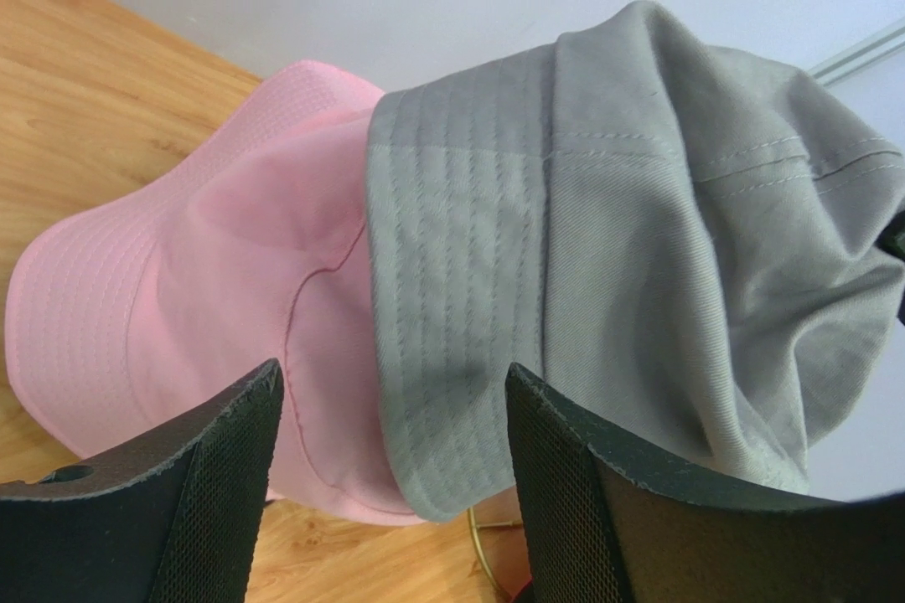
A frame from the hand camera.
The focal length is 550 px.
**Question:** Would nudging the pink hat at <195, 281> a little to the right in the camera's view make the gap between the pink hat at <195, 281> and the gripper smaller or larger?
**Answer:** smaller

**Question:** Claim one: the grey hat at <638, 195> sits left of the pink hat at <195, 281>. Claim two: the grey hat at <638, 195> sits right of the pink hat at <195, 281>. Which claim is false, the first claim or the second claim?
**Answer:** the first claim

**Question:** With +z pointing forward from the camera, does the grey hat at <638, 195> have the greater z coordinate compared with the pink hat at <195, 281>?
**Answer:** no

